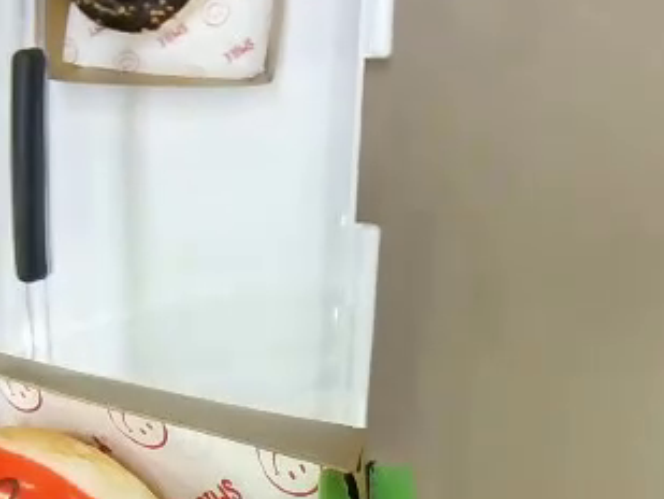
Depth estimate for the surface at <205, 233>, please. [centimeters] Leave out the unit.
48.3
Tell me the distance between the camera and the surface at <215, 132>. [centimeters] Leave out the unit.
47.0
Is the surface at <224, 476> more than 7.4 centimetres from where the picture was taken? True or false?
True
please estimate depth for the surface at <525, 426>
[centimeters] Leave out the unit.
50.5
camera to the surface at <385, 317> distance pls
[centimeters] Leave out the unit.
49.4
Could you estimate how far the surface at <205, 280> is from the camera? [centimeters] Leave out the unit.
48.9
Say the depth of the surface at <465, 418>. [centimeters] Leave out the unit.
50.6
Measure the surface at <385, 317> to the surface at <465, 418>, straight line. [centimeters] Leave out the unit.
8.9
